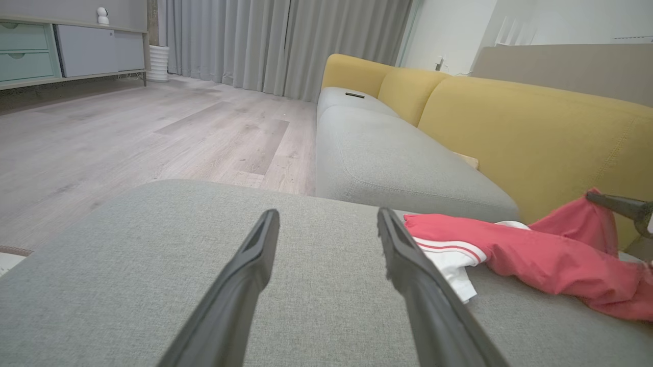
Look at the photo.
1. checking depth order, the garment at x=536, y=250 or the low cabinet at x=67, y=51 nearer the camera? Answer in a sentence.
Depth-wise, of the garment at x=536, y=250 and the low cabinet at x=67, y=51, the nearer is the garment.
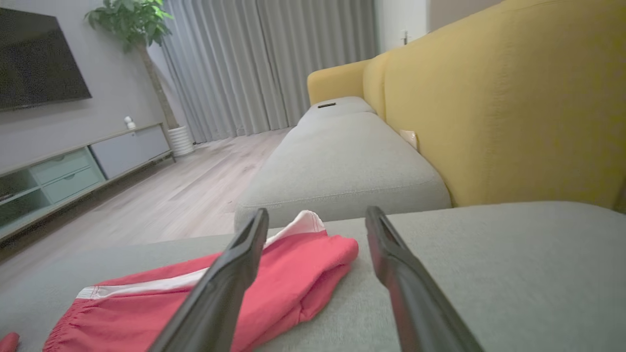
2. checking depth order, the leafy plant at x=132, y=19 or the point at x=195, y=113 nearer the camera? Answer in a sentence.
Depth-wise, of the leafy plant at x=132, y=19 and the point at x=195, y=113, the nearer is the leafy plant at x=132, y=19.
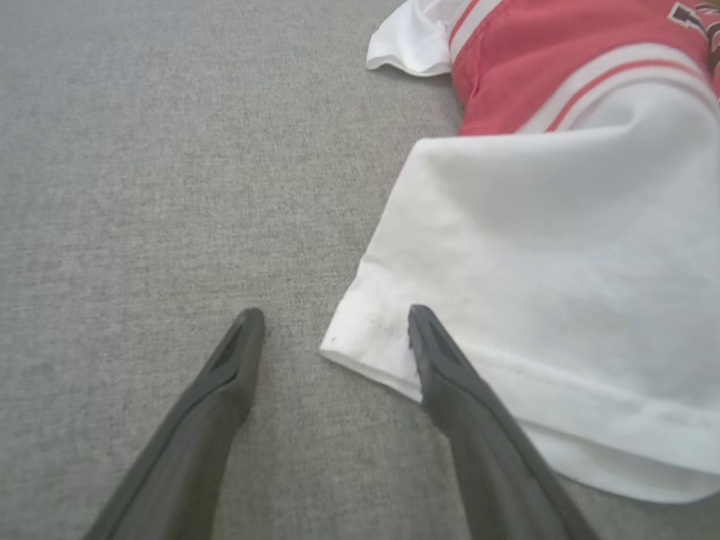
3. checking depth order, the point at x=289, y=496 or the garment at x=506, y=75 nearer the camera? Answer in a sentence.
Depth-wise, of the point at x=289, y=496 and the garment at x=506, y=75, the nearer is the point at x=289, y=496.
